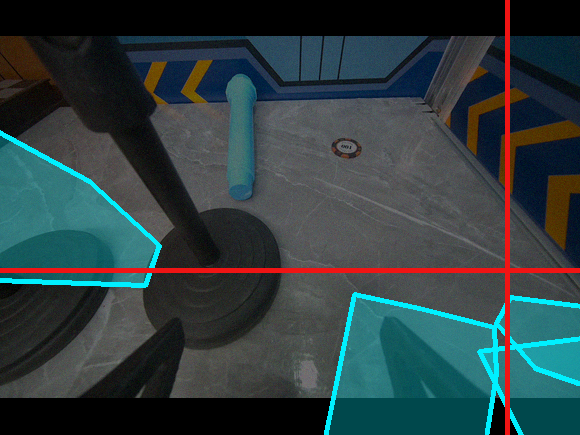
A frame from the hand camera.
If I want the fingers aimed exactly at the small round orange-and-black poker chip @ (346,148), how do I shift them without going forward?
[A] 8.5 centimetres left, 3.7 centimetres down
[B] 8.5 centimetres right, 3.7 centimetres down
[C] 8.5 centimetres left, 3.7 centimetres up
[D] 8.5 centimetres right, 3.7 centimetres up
[D] 8.5 centimetres right, 3.7 centimetres up

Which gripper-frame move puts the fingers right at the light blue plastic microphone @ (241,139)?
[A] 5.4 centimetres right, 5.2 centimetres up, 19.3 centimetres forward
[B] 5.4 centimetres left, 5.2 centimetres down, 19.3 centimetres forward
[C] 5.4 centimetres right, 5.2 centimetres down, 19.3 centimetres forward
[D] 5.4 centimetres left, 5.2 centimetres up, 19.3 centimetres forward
[D] 5.4 centimetres left, 5.2 centimetres up, 19.3 centimetres forward

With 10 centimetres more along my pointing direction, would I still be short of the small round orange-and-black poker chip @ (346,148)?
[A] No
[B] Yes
[B] Yes

